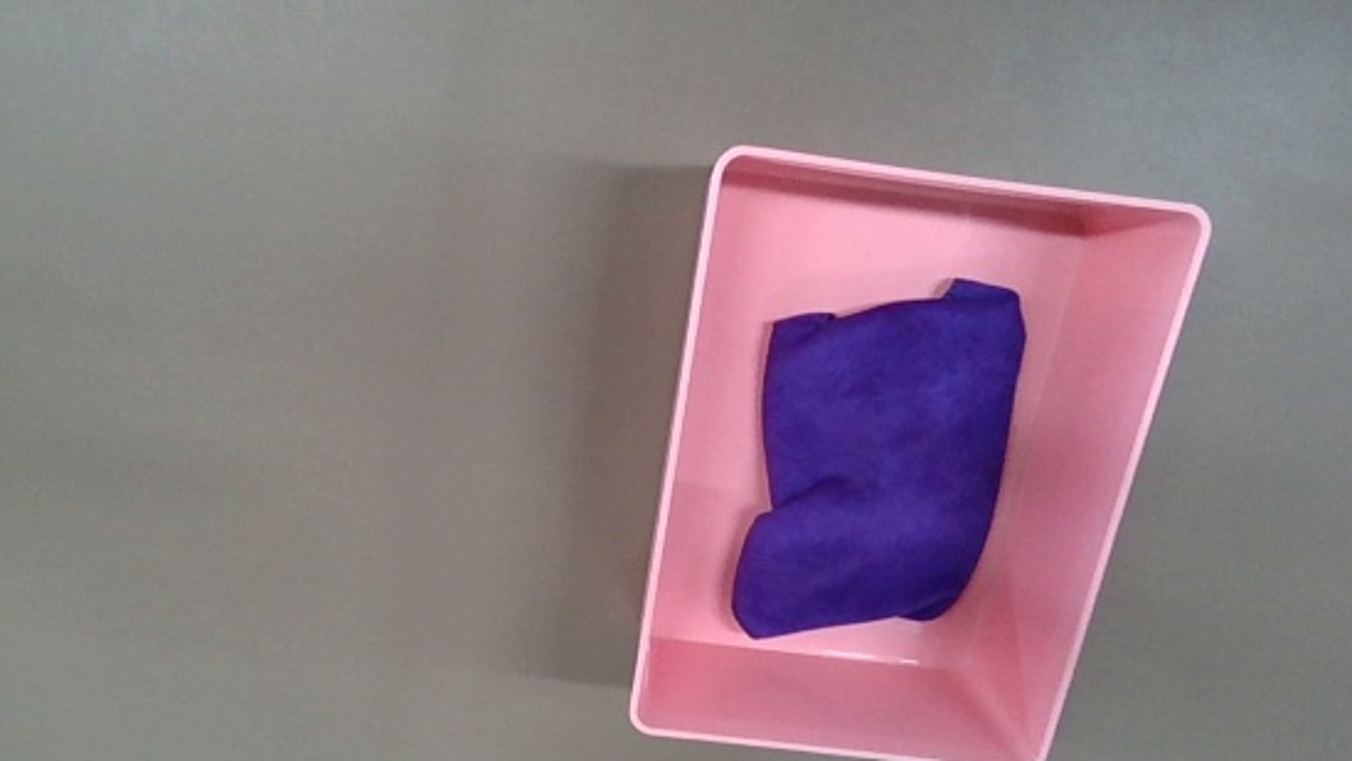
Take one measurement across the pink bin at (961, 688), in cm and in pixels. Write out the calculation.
Real size: about 25.0 cm
Opposite edges: (673, 431), (1124, 500)
Size in pixels = sqrt((1124 - 673)^2 + (500 - 431)^2) = 456 px
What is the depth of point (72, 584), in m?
0.632
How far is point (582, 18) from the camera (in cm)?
52.2
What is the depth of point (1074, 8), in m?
0.515
